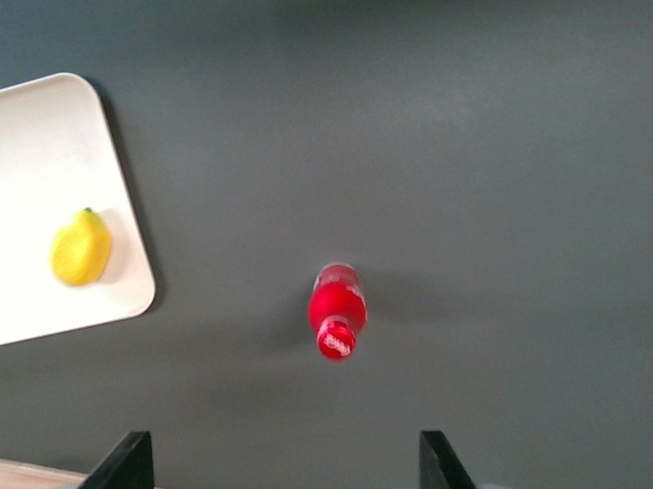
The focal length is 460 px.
range to the bottle at pixel 336,303 from gripper tips	9 inches
